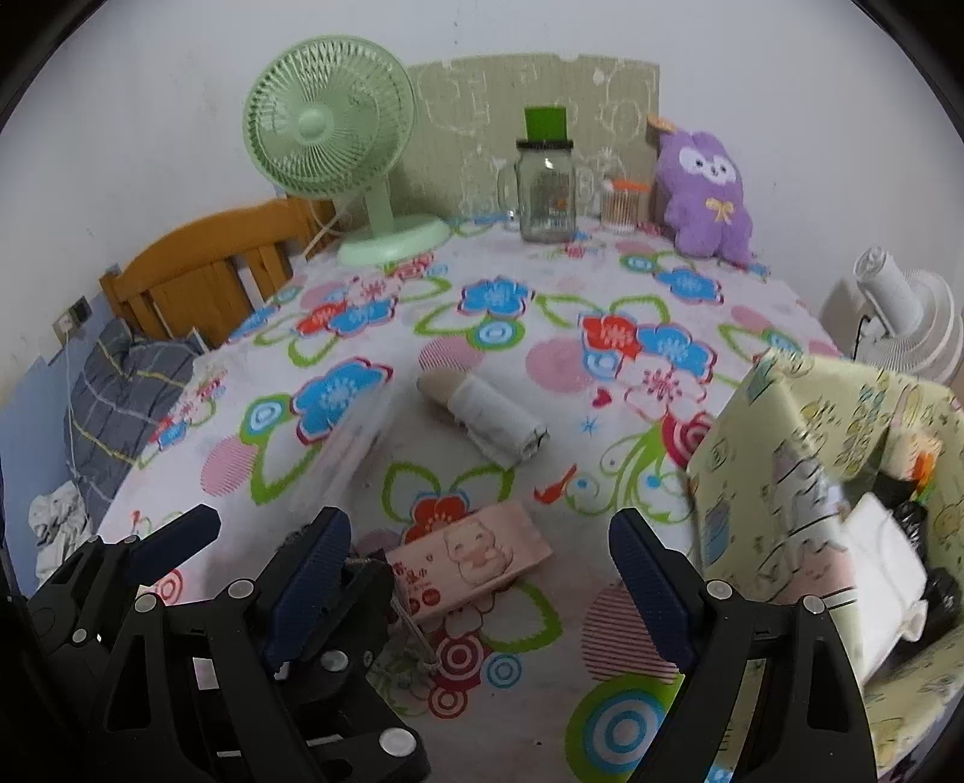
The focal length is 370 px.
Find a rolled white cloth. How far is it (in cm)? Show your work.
Location: (494, 422)
Edge pixels: (452, 395), (534, 453)
Span in the image = sqrt((534 - 452)**2 + (453 - 395)**2) = 100 px
True span ~ 6.1 cm
Depth = focal length * true span / span in the image = 370 * 6.1 / 100 = 22.6 cm
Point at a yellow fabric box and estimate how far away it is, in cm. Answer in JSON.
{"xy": [784, 458], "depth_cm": 8.9}
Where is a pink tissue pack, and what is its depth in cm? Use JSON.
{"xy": [476, 561], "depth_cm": 16.3}
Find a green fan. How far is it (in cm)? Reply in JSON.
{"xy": [329, 127], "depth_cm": 28.1}
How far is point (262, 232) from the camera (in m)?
0.569
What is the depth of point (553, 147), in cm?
35.0
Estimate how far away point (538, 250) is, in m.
0.425
